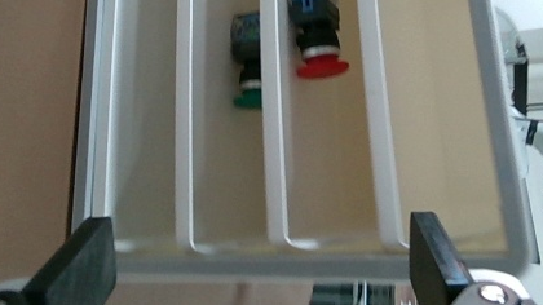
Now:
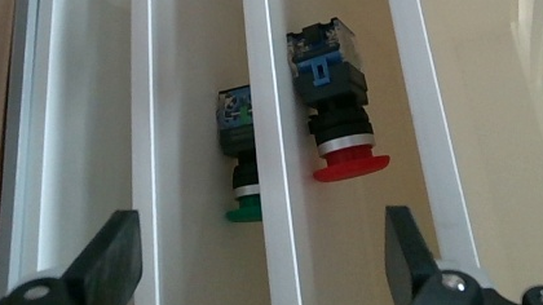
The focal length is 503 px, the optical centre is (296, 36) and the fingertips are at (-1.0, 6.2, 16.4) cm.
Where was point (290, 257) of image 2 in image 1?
[278, 131]
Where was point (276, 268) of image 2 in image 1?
[268, 138]
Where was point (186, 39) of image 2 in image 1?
out of view
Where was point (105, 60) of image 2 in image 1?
out of view
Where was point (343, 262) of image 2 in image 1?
[312, 136]
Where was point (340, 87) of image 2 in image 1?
[320, 14]
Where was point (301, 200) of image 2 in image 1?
[288, 91]
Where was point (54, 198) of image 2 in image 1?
[119, 82]
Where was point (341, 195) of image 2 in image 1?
[315, 88]
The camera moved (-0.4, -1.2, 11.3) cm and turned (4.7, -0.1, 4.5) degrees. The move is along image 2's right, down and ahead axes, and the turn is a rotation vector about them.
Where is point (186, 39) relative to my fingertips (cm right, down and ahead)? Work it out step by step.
Same point in image 1: out of view, so can't triangulate
Estimated depth ≈ 28.9 cm
Right of the camera = (x - centre x) · depth / focal length = (186 - 296) · 28.9 / 503 = -6.3 cm
Down from the camera = (y - centre y) · depth / focal length = (39 - 36) · 28.9 / 503 = 0.2 cm
Offset = (right, down, depth) - fingertips = (-6.3, 0.2, 28.9) - (-1.0, 6.2, 16.4) = (-5.3, -6.0, 12.5) cm
Between the fingers? no
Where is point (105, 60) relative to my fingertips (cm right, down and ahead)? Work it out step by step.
Same point in image 1: out of view, so can't triangulate
Estimated depth ≈ 31.0 cm
Right of the camera = (x - centre x) · depth / focal length = (105 - 296) · 31.0 / 503 = -11.8 cm
Down from the camera = (y - centre y) · depth / focal length = (60 - 36) · 31.0 / 503 = 1.5 cm
Offset = (right, down, depth) - fingertips = (-11.8, 1.5, 31.0) - (-1.0, 6.2, 16.4) = (-10.8, -4.7, 14.6) cm
Between the fingers? no
